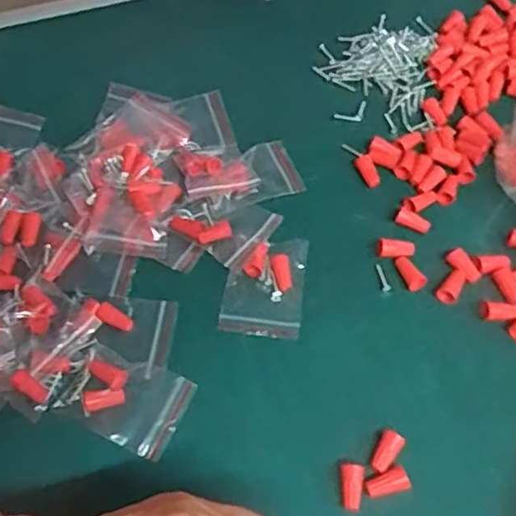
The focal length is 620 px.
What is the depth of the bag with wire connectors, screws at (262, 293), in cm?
40.3
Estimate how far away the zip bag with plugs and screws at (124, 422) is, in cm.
36.5
